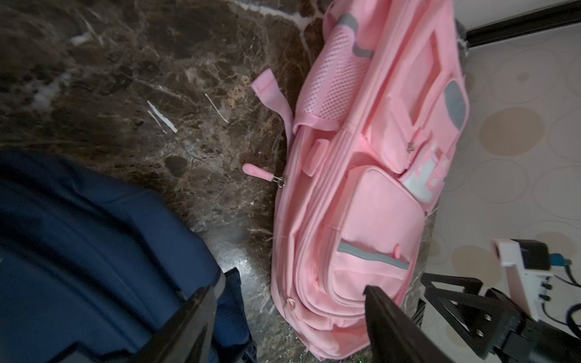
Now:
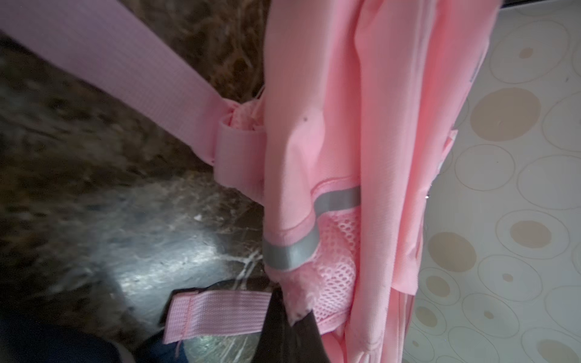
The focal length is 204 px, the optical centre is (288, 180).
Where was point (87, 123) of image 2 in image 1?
[212, 154]
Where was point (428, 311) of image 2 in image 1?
hidden
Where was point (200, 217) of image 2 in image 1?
[253, 203]
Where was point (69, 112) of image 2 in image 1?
[206, 149]
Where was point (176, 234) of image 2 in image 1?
[241, 211]
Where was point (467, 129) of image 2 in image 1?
[478, 146]
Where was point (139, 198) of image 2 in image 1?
[227, 189]
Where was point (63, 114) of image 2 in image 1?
[204, 150]
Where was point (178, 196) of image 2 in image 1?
[243, 190]
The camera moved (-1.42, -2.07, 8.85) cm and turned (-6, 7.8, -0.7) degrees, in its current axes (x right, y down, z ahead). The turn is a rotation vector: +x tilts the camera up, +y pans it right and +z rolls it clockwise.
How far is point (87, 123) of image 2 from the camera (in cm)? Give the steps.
In image 1: (212, 154)
Lens distortion: small
Without the rotation = (212, 154) rotated by (6, -7.8, 0.7) degrees = (177, 128)
Disparity in x = 177 − 87 = 90 px
Pixels from centre = 177 − 288 = -111 px
Depth = (focal length × move right − pixels from centre × move ahead) / disparity = (204 × (-1.42) − (-111) × 8.85) / 90 = (-289.68 − (-982.35)) / 90 = 692.67 / 90 = 7.7 cm
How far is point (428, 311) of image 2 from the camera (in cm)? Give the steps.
In image 1: hidden, so can't triangulate
Depth ≈ 62.1 cm
